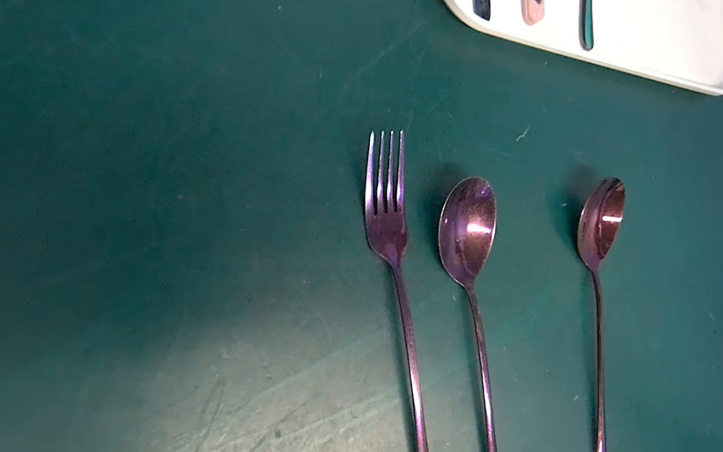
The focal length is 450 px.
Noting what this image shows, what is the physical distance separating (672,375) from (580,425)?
0.099 m

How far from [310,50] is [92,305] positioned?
0.462 ft

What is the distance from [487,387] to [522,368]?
31mm

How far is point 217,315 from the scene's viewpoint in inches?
7.85

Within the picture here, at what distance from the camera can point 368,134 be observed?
0.761 ft

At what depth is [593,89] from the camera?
0.301 meters

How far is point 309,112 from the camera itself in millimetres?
219

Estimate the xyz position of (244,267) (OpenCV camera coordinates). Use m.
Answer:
(-0.052, 0.018, 0.205)

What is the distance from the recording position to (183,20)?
198 mm

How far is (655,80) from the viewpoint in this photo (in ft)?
1.062

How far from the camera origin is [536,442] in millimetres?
272

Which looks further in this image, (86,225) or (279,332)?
(279,332)

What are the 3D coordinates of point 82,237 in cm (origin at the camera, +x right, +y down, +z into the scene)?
(-10.9, 0.4, 18.0)

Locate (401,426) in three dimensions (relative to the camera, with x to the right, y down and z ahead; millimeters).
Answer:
(21, 98, 235)

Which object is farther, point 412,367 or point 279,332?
point 412,367

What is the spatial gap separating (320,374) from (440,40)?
7.01 inches

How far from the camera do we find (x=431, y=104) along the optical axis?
248mm

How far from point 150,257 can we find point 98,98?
63 millimetres

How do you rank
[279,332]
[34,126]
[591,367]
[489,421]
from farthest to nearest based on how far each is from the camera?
1. [591,367]
2. [489,421]
3. [279,332]
4. [34,126]

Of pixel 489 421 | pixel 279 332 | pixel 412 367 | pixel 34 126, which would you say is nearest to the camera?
pixel 34 126

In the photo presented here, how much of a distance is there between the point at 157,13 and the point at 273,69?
0.166ft

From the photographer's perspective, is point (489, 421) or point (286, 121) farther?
point (489, 421)

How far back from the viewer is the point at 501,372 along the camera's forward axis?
0.861 feet
